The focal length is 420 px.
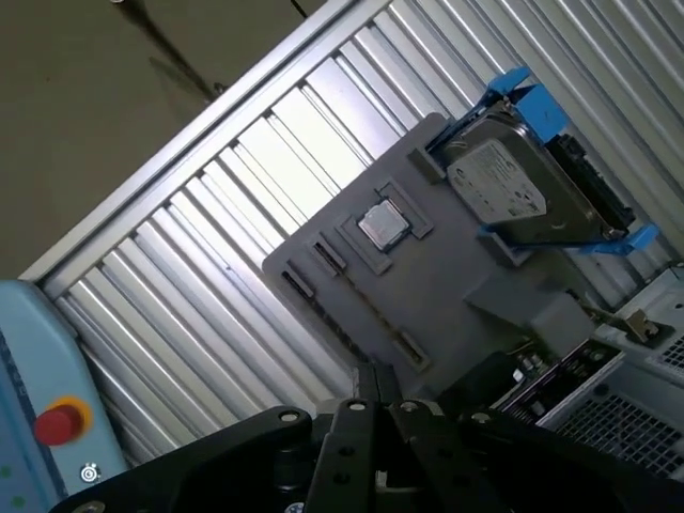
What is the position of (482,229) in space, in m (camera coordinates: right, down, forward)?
(0.122, -0.028, 0.367)

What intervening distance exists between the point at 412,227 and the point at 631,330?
0.171 meters

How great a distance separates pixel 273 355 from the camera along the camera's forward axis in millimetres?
379

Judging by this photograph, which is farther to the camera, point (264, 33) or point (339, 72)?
point (264, 33)

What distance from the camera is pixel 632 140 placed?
377mm

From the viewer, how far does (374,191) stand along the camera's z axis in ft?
1.187

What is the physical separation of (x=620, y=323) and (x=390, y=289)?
170mm

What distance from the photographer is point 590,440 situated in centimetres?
28.7

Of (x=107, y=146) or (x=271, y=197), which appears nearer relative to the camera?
(x=271, y=197)

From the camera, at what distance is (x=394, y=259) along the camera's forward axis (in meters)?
0.368

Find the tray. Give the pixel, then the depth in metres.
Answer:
(449,290), 0.372 metres

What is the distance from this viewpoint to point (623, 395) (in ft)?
0.976

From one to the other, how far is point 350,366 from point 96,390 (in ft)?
0.705

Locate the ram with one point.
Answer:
[556,367]

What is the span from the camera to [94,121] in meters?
1.058

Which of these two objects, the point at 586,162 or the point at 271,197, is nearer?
the point at 586,162

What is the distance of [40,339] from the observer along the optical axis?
0.337 meters

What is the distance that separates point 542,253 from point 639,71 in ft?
0.605

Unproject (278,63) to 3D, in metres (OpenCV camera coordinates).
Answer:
(-0.055, -0.169, 0.358)
